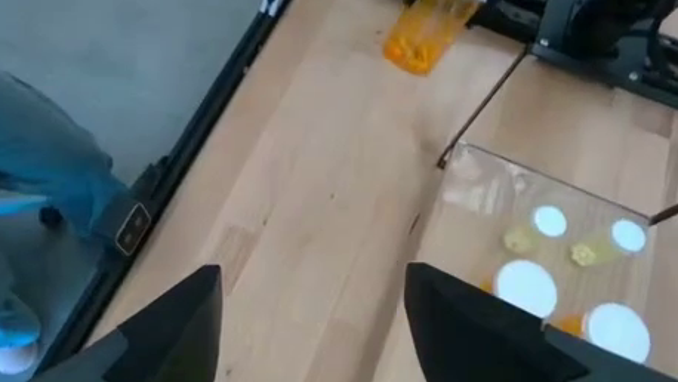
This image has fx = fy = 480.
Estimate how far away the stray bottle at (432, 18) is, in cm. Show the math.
Real size ≈ 3.5 cm
Endpoints: (413, 5), (456, 35)
Size in pixels = √((456 - 413)² + (35 - 5)²) = 52 px
Distance = focal length × real size / size in pixels = 480 × 3.5 / 52 = 32.3 cm
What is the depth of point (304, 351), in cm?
43.7
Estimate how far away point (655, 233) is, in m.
0.50
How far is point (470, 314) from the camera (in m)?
0.08
